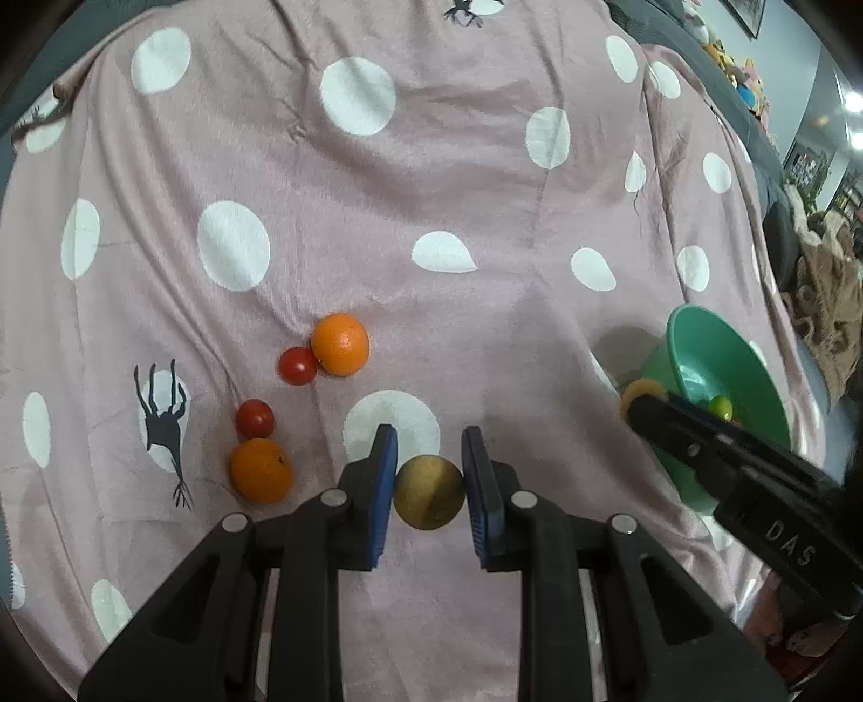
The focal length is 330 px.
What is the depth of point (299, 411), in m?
0.224
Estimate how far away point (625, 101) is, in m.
0.267
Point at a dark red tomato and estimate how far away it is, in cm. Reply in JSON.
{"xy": [298, 364], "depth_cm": 22.7}
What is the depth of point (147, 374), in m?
0.172
